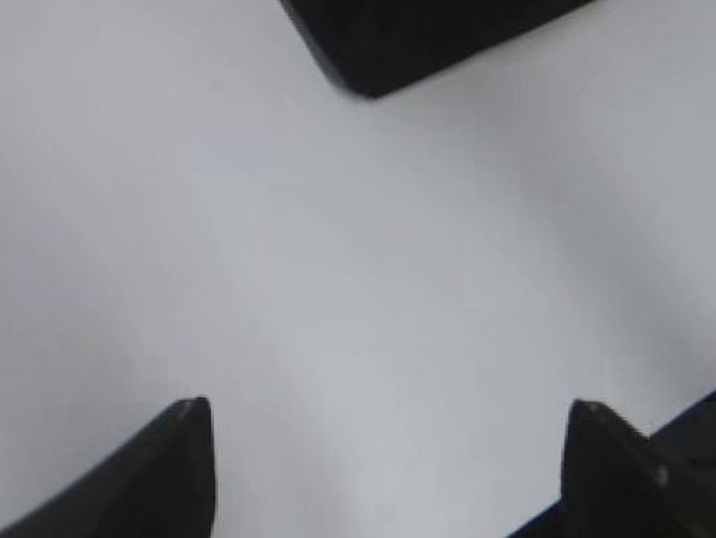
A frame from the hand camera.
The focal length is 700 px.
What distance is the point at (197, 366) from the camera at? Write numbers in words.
Twenty-six centimetres

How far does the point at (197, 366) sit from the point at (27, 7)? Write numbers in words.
Sixteen centimetres

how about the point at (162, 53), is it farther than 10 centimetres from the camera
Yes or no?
Yes

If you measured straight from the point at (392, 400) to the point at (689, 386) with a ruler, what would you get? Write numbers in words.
Twelve centimetres

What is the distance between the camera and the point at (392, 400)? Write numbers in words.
Twenty-six centimetres

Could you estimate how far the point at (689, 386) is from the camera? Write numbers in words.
Twenty-eight centimetres

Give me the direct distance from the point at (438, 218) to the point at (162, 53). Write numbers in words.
Thirteen centimetres

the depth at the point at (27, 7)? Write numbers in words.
Twenty-nine centimetres

